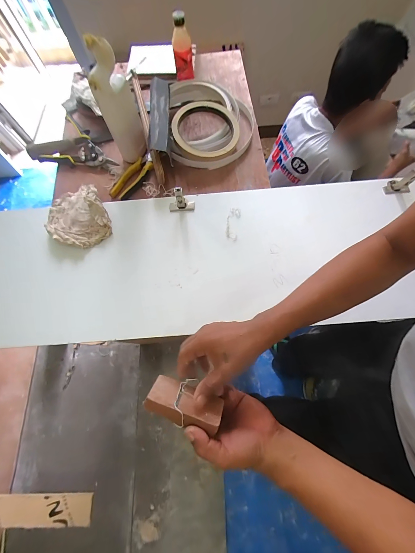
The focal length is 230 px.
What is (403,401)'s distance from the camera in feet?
1.043

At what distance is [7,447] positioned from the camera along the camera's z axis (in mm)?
1117

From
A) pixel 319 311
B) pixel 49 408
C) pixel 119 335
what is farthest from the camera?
pixel 49 408

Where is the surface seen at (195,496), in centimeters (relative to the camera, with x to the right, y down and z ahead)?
(-5.5, 99.1, 103.0)

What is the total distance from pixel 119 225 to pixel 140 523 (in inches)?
50.45

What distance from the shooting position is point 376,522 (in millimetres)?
237

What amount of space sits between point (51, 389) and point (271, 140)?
79.89 inches

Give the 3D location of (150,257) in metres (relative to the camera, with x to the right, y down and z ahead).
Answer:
(-0.141, -0.048, 0.564)

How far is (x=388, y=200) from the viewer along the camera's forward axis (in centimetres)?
57.2

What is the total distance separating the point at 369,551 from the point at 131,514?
1.212 meters

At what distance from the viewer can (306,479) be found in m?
0.277

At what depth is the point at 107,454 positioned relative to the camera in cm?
108.1

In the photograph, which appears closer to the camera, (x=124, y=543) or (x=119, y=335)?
(x=119, y=335)

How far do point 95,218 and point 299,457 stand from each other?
60.1 cm

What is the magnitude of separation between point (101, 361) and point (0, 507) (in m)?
0.640

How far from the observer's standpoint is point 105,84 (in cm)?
49.9

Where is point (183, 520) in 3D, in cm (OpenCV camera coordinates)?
(-10.6, 106.8, 100.0)

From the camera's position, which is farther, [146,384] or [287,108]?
[287,108]

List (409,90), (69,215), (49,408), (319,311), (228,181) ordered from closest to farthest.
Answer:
(319,311) → (69,215) → (228,181) → (409,90) → (49,408)

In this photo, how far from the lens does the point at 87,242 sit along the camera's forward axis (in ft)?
1.834

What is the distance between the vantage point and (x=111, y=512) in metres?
1.012

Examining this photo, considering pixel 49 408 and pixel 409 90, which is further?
pixel 49 408

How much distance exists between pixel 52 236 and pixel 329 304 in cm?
60.7
